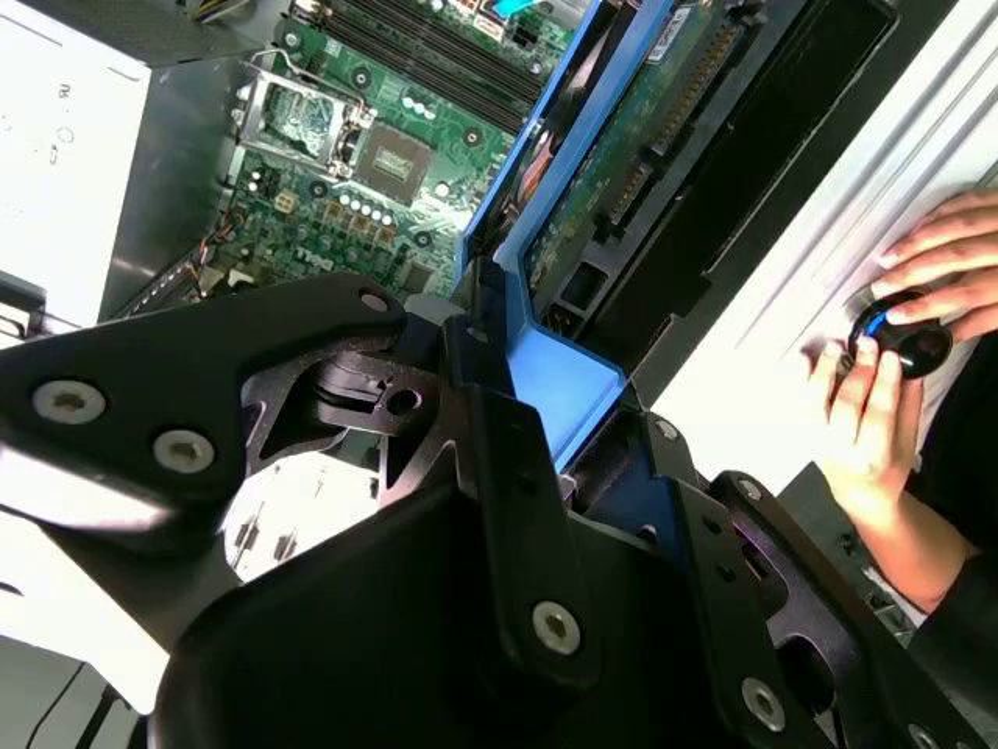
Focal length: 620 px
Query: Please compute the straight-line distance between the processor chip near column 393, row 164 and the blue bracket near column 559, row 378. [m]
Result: About 0.307 metres
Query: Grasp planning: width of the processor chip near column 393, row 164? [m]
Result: About 0.041 metres
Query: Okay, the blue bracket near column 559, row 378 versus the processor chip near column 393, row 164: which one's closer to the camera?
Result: The blue bracket
